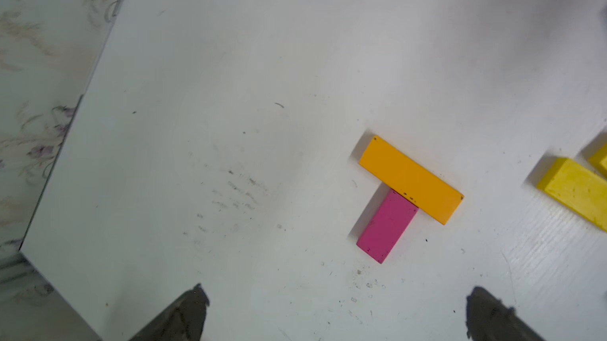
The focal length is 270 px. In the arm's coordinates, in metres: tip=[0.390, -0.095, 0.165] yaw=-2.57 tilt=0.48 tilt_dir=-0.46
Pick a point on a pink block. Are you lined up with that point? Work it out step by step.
Pink block: pixel (397, 210)
Going straight down, the gripper lands at: (381, 195)
Error right in the picture ≈ 0.015 m
Error up in the picture ≈ -0.010 m
Picture right, in the arm's axes = (cos(yaw), sin(yaw)) = (cos(-2.57), sin(-2.57)) = (-0.841, -0.541)
Picture up, in the arm's axes = (-sin(yaw), cos(yaw)) = (0.541, -0.841)
Move = error right × picture right + error up × picture up = 0.015 × (-0.841, -0.541) + (-0.010) × (0.541, -0.841) = (-0.018, 0.000) m
Target = tip + move = (0.390, -0.095) + (-0.018, 0.000) = (0.372, -0.095) m
Length of the move = √((-0.018)² + 0.000²) = 0.018 m
Lined up (within 0.02 m)? 0.018 < 0.02, so yes
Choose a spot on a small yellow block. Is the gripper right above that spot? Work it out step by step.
Small yellow block: pixel (584, 192)
Going straight down, the gripper lands at: (381, 195)
Error right in the picture ≈ 0.156 m
Error up in the picture ≈ 0.013 m
Picture right, in the arm's axes = (cos(yaw), sin(yaw)) = (cos(-2.57), sin(-2.57)) = (-0.841, -0.541)
Picture up, in the arm's axes = (-sin(yaw), cos(yaw)) = (0.541, -0.841)
Move = error right × picture right + error up × picture up = 0.156 × (-0.841, -0.541) + 0.013 × (0.541, -0.841) = (-0.124, -0.095) m
Target = tip + move = (0.390, -0.095) + (-0.124, -0.095) = (0.266, -0.190) m
Length of the move = √((-0.124)² + (-0.095)²) = 0.156 m
Lined up (within 0.02 m)? 0.156 ≥ 0.02, so no
